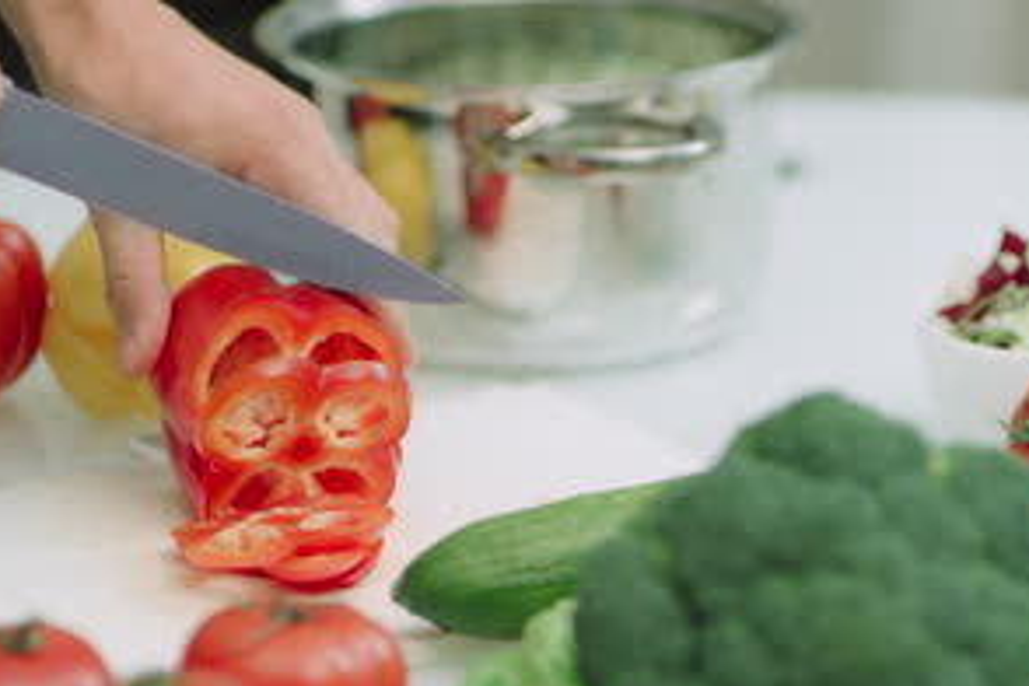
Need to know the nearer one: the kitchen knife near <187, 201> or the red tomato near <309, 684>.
The red tomato

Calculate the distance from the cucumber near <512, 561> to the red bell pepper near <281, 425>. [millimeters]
168 mm

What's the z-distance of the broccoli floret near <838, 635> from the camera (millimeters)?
1114 mm

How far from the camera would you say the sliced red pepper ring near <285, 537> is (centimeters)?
134.5 cm

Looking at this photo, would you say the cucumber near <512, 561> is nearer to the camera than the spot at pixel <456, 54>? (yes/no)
Yes

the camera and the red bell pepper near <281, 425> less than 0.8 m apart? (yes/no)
No

